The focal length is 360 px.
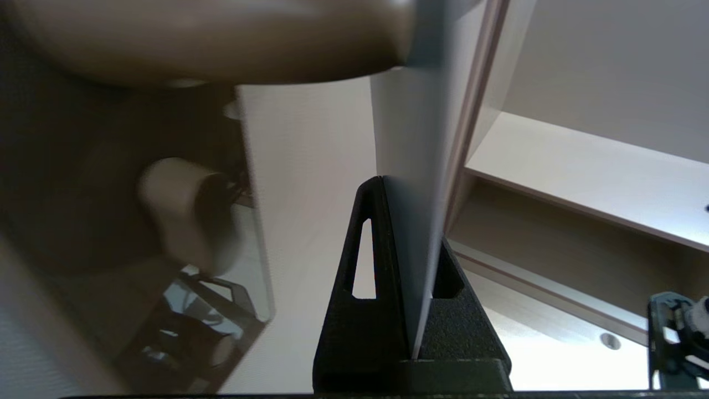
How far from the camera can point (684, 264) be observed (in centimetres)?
120.2

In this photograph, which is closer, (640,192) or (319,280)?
(319,280)

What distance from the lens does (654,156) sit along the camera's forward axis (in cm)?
116.8

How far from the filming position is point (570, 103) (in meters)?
1.243

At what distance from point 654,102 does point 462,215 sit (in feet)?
2.262

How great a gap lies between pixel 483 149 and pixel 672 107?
57.8 centimetres

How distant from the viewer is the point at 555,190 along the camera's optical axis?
3.346 ft

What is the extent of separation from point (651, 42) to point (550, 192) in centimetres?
55.3

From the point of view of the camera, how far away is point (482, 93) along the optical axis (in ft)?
3.093

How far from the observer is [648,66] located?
1087 millimetres

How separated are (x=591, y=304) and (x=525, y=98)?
73.3 centimetres

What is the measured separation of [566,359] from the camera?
1045mm

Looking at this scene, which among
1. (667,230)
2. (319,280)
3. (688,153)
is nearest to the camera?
(319,280)

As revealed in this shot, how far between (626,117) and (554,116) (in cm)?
20.9

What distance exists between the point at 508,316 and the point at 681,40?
93.5 cm

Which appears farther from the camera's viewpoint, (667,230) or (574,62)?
(574,62)

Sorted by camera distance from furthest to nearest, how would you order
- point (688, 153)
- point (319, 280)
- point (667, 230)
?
1. point (688, 153)
2. point (667, 230)
3. point (319, 280)

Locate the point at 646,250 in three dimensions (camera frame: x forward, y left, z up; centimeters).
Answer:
(130.6, -105.3, -16.8)

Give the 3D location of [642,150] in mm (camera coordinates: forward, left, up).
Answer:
(1189, -946, 177)

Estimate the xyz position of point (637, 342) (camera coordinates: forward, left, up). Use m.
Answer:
(1.088, -0.850, -0.419)

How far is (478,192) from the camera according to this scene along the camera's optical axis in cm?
149.4

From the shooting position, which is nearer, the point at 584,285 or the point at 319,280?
the point at 319,280

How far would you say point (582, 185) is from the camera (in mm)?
1041
